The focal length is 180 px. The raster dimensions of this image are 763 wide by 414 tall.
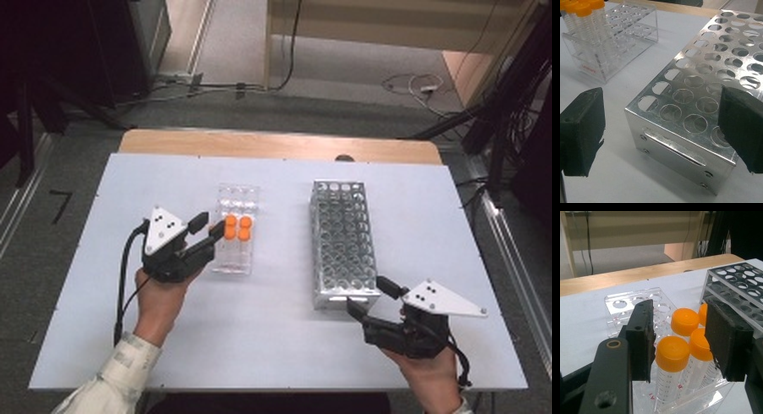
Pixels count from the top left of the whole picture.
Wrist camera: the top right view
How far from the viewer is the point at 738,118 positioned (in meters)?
0.09

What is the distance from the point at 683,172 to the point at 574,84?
234 millimetres

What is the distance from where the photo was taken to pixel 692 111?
0.532ft

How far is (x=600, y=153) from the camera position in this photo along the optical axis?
0.22 m

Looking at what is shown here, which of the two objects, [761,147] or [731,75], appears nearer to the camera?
[761,147]

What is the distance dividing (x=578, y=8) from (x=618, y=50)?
0.297 ft

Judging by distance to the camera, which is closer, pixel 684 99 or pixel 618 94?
pixel 684 99

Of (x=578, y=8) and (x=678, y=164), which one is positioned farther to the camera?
(x=578, y=8)

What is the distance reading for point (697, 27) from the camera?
16.38 inches

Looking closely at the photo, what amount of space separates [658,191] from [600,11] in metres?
0.24

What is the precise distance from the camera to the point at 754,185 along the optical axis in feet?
0.62

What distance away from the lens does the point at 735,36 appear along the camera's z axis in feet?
0.79

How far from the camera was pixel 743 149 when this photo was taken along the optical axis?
0.286 feet

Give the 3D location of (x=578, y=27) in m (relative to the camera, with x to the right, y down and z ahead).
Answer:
(-0.128, -0.114, 0.272)

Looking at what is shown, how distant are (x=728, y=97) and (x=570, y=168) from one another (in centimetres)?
8.1

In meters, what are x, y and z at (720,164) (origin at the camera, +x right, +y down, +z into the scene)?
(0.044, 0.047, 0.140)

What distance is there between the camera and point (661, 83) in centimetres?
19.3
